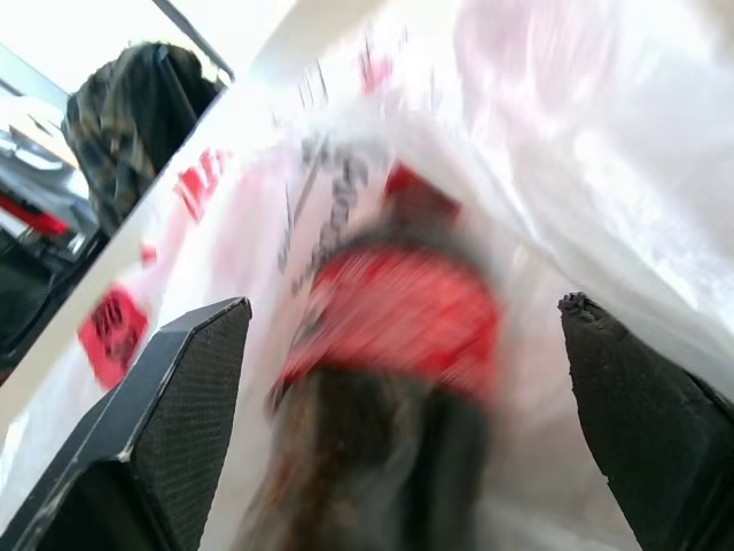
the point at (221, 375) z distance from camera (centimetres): 8.6
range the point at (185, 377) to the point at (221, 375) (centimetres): 1.6
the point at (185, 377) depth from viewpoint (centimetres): 7.0
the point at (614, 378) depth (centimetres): 8.0
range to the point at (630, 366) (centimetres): 7.6
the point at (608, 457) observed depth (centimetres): 8.3
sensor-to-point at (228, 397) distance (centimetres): 9.0
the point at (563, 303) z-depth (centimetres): 9.9
